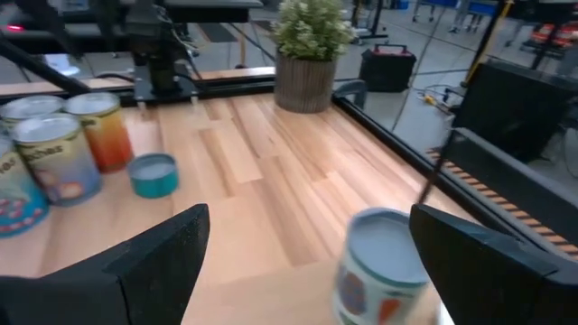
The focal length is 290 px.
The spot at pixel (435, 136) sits 2.36 m from the camera.
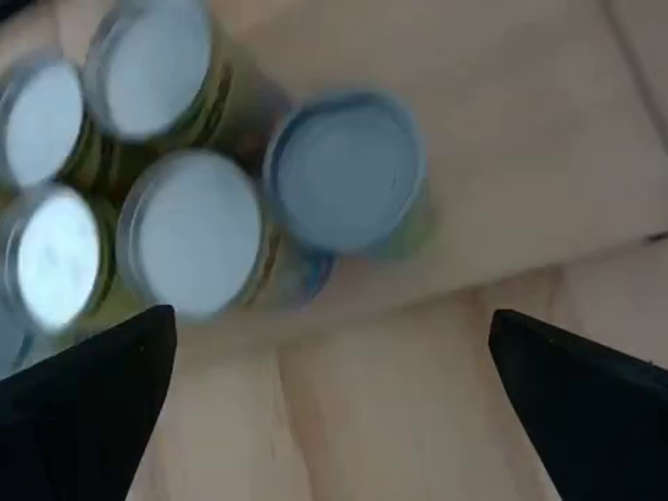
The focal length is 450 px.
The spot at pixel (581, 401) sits 0.08 m from the camera.
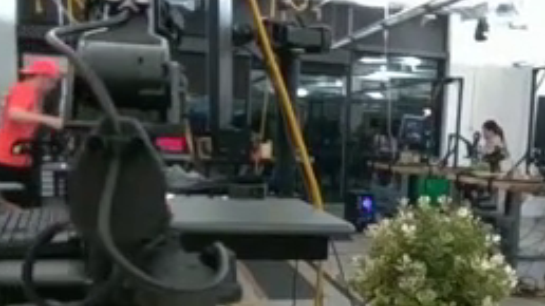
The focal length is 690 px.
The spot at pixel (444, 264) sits 0.63 m from the camera.
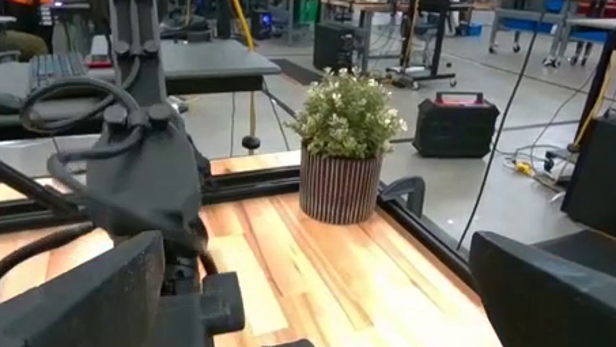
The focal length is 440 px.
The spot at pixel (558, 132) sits 3.68 m from the camera.
